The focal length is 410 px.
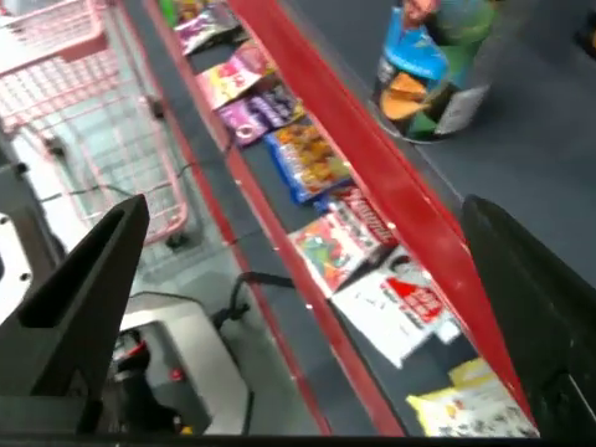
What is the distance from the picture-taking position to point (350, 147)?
305mm

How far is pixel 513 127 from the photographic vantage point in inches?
11.14

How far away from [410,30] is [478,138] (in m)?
0.097

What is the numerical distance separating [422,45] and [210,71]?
0.759m

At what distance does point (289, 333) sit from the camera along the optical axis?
1033 mm

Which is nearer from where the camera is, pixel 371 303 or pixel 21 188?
pixel 21 188

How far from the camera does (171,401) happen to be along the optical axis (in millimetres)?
850

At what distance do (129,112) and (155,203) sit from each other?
0.420 m

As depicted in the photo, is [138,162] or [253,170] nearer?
[253,170]

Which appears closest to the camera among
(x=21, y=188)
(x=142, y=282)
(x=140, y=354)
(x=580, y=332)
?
(x=580, y=332)

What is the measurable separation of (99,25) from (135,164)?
0.791m

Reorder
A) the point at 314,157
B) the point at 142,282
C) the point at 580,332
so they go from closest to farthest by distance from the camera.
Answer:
the point at 580,332, the point at 314,157, the point at 142,282

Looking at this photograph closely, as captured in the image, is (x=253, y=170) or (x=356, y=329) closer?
(x=356, y=329)

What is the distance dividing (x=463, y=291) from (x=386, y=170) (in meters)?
0.090

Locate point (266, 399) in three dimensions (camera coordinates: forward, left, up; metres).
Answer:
(1.024, 0.080, -0.437)

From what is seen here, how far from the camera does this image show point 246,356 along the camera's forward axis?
3.526 ft

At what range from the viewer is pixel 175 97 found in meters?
1.419

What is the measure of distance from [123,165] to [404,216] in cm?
132.4

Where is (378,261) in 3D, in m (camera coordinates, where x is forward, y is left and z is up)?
(0.678, -0.128, -0.061)

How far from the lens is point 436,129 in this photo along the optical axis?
26.0cm

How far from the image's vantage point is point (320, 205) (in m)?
0.735

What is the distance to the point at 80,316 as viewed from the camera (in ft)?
0.266

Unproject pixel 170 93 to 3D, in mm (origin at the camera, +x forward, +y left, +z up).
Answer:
(1432, 452, 461)
